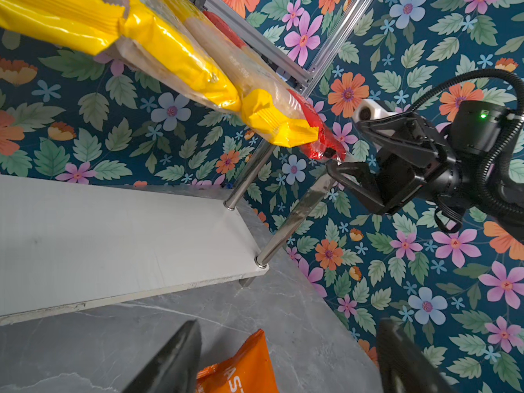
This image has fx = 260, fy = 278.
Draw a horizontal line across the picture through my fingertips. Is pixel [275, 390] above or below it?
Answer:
below
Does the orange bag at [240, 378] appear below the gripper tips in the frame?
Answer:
yes
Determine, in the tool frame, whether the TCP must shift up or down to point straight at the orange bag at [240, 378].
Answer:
down
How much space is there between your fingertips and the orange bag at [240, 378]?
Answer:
approx. 33.3 centimetres
